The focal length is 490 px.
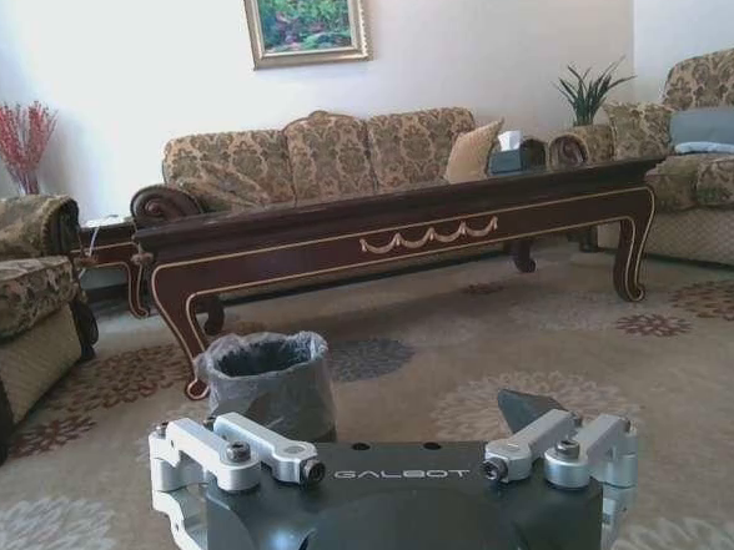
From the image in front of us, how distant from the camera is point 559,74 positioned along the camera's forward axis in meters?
3.630

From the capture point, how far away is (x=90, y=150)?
2.949m

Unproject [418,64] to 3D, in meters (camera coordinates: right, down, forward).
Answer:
(0.351, -1.436, 3.365)

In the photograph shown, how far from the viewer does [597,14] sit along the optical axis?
3.633 metres

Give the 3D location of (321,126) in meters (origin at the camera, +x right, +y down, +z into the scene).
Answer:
(-0.282, -0.913, 3.031)

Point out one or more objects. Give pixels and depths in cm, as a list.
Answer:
- bin [265,381]: 79.1 cm
- table [396,231]: 143.0 cm

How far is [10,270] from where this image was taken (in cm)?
131.8

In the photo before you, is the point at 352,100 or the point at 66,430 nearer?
the point at 66,430

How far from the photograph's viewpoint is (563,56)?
3.618 m

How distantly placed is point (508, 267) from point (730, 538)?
73.82 inches

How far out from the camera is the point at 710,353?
121.8 cm

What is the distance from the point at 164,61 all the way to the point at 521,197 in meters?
2.488

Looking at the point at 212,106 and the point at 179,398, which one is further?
the point at 212,106

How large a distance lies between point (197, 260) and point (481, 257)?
174.5 centimetres

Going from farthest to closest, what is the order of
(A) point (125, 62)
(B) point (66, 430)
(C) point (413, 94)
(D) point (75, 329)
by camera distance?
(C) point (413, 94) → (A) point (125, 62) → (D) point (75, 329) → (B) point (66, 430)

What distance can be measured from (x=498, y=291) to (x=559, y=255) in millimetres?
736

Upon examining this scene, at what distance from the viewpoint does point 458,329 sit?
5.436ft

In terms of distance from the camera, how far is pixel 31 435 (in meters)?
1.261
